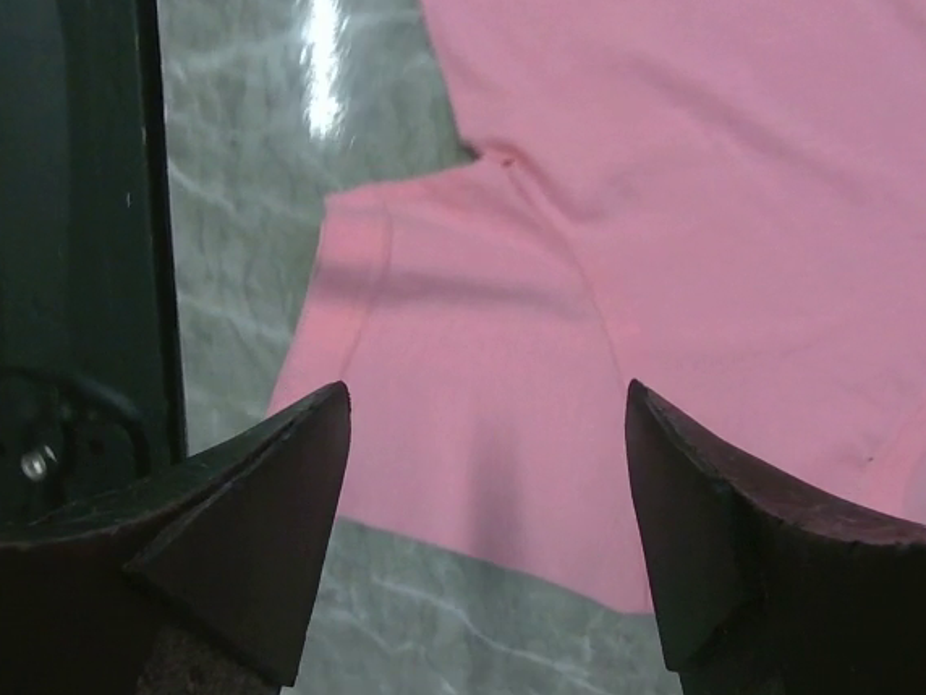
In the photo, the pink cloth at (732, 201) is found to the right of the gripper.
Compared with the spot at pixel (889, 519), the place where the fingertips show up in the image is higher.
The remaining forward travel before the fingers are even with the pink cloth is 132 mm.
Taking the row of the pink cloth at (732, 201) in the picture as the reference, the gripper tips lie below it.
